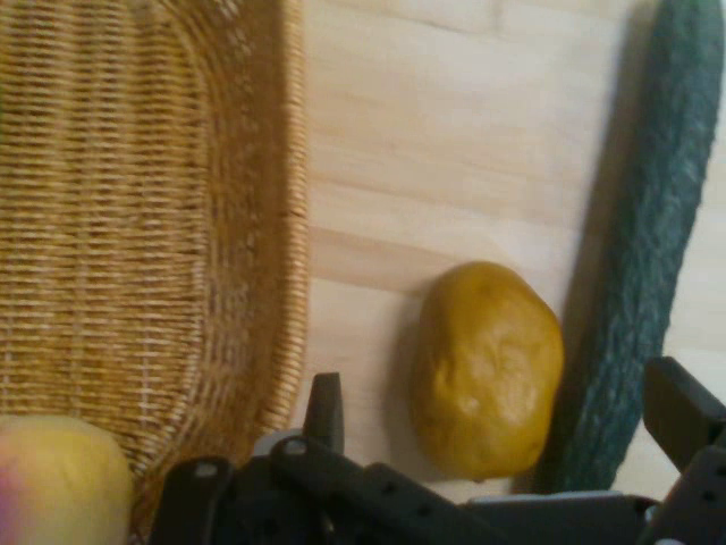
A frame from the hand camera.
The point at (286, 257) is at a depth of 0.25 m.
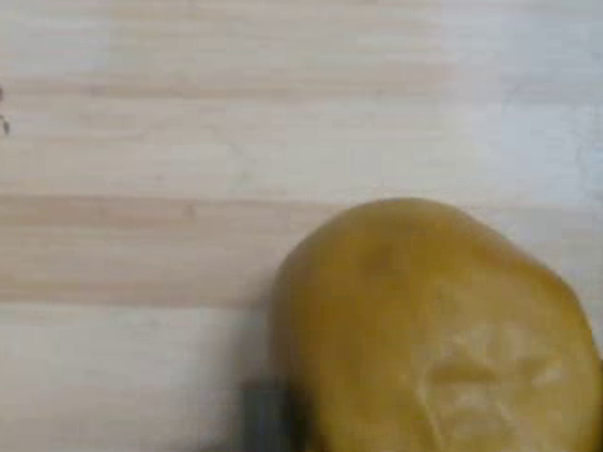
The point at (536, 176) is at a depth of 0.25 m.
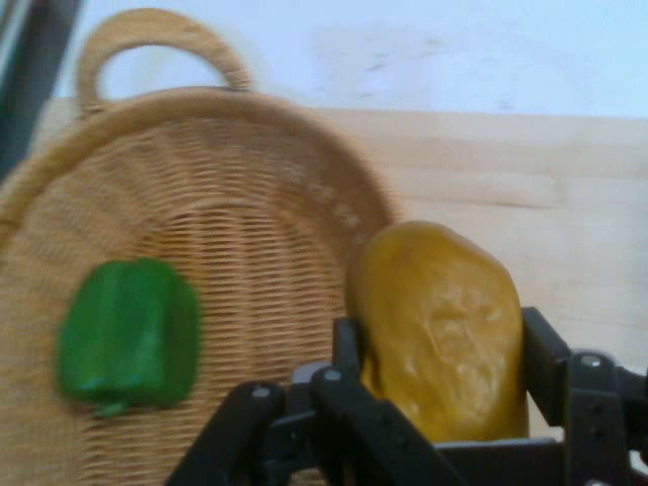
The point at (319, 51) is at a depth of 0.46 m.
